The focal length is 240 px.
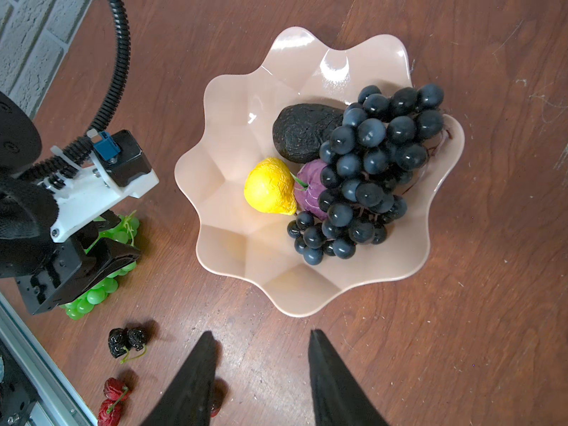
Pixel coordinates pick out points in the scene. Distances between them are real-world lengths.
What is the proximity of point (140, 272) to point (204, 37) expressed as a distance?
0.348 metres

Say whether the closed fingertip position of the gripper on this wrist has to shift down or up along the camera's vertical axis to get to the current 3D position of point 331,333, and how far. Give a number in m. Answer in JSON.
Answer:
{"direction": "down", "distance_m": 0.068}

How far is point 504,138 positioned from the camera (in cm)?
24.8

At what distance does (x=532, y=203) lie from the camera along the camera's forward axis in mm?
235

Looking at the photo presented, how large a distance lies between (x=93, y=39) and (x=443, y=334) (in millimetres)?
699

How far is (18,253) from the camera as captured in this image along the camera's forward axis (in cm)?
17.1

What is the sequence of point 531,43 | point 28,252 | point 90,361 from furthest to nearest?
point 90,361, point 531,43, point 28,252

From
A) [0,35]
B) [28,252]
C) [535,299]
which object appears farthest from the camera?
[0,35]

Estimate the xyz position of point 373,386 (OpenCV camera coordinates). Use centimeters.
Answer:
(8.4, 15.4, 24.0)

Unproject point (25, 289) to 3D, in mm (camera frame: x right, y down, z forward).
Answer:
(-228, 63, 191)

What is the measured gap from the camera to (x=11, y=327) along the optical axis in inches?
14.61

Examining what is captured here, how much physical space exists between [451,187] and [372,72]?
5.12 inches

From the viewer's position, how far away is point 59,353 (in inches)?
13.12

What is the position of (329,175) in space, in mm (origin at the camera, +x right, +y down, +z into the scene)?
(35, -29, 195)

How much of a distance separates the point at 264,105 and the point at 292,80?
4.0 centimetres

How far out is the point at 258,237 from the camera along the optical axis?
0.266 meters

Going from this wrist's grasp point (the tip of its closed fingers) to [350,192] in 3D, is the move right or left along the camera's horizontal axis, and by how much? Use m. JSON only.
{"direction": "right", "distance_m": 0.059}

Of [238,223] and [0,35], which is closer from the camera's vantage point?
[238,223]

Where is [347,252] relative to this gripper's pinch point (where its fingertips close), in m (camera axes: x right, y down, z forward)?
(0.060, -0.019, 0.106)

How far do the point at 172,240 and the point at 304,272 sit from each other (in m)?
0.193

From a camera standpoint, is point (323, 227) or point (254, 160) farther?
point (254, 160)

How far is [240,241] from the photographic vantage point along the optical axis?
257 millimetres

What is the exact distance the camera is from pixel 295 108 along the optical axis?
0.232 metres

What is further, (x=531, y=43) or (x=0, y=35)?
(x=0, y=35)

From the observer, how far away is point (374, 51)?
224 mm

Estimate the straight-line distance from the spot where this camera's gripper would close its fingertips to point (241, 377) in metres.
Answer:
0.217

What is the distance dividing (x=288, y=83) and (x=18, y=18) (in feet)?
1.973
